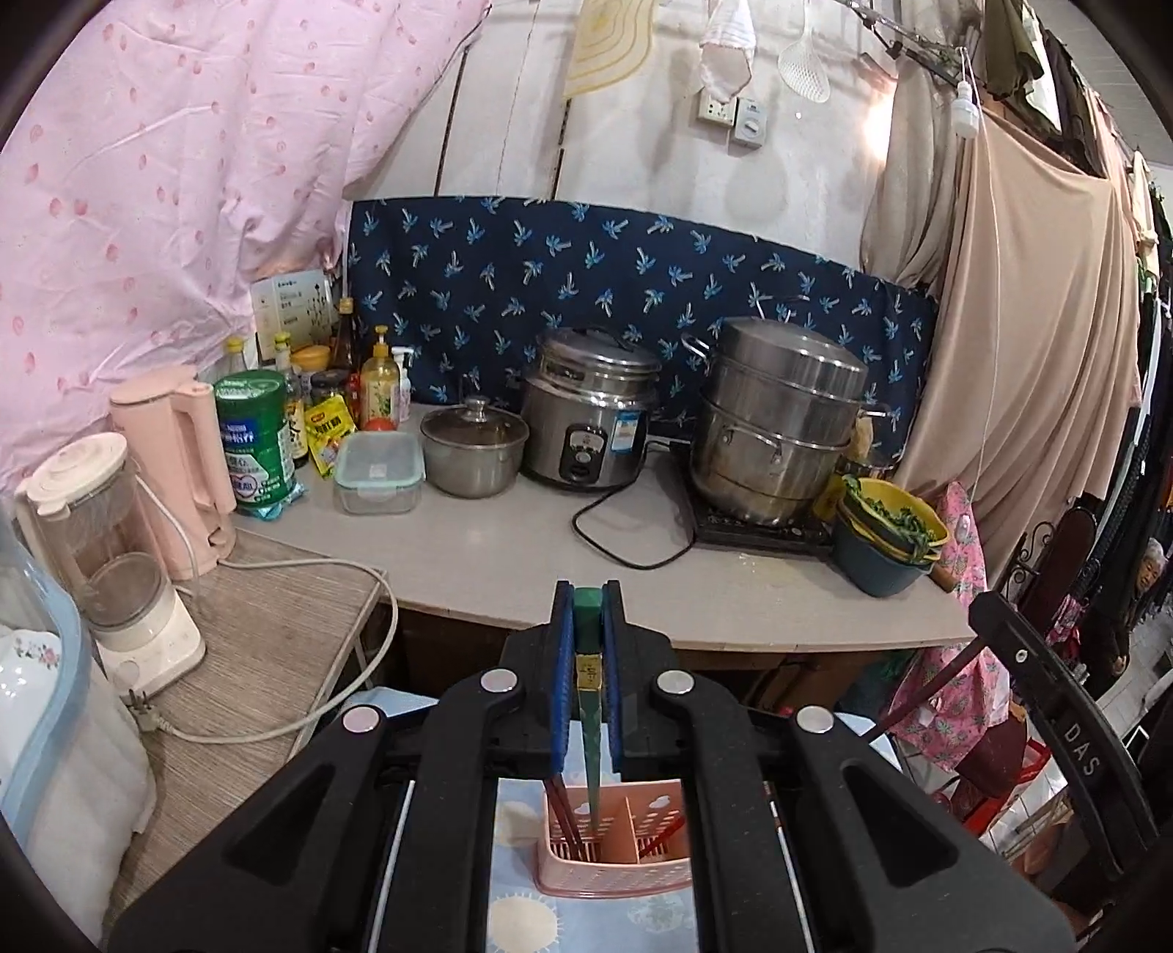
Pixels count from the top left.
Width of the small pot @ (474, 445) please. Use mm. Format: JSON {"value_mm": 179}
For the log: distance between the pink utensil holder @ (633, 812) and the rice cooker @ (588, 402) in mm? Format: JSON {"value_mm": 596}
What's the distance from my viewpoint to the small pot @ (474, 445) in mm? Format: JSON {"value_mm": 703}
How do the rice cooker and the pink utensil holder compare, which is closer to the camera? Format: JSON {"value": "pink utensil holder"}
